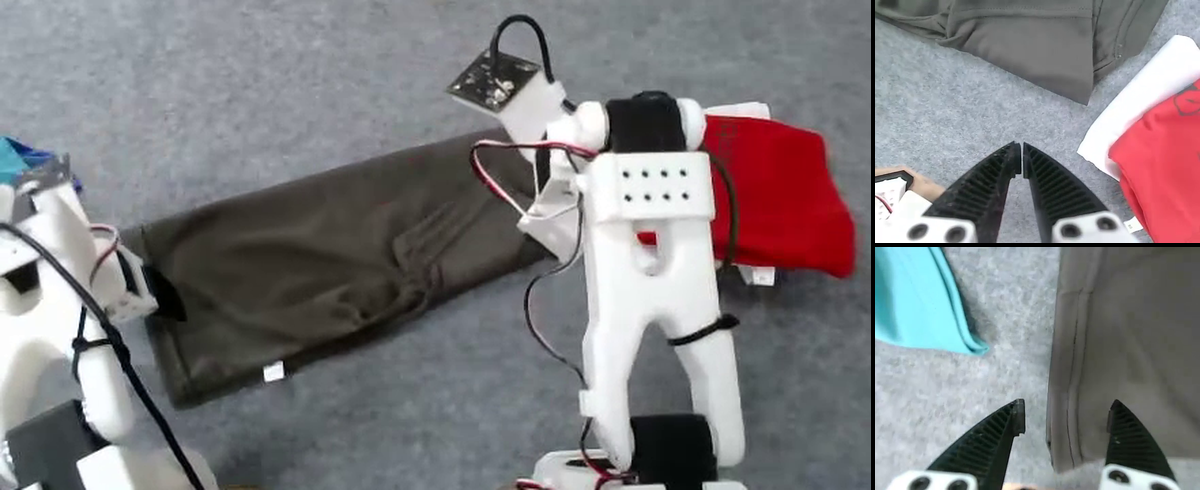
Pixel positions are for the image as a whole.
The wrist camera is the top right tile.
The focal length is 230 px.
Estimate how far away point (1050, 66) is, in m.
0.22
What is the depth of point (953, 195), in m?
0.09
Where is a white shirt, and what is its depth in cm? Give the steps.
Position in the image: (1138, 111)
Endpoints: (1095, 165), (1193, 40)
Size in pixels = √((1193 - 1095)² + (165 - 40)²) = 159 px
Real size ≈ 14.4 cm
Distance from the camera = focal length × real size / size in pixels = 230 × 14.4 / 159 = 20.8 cm
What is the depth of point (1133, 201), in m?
0.22
